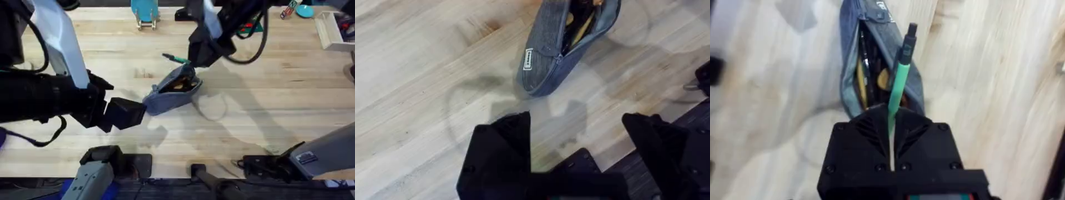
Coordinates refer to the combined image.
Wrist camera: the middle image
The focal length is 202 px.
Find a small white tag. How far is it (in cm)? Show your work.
Pixel: (529, 58)
Edges: (526, 70), (528, 48)
Size in the image = sqrt((528 - 526)^2 + (70 - 48)^2) = 22 px
Real size ≈ 3.8 cm
Distance = focal length * real size / size in the image = 202 * 3.8 / 22 = 34.9 cm
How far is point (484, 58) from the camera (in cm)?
38.1
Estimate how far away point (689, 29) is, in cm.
43.8
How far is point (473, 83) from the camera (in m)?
0.38
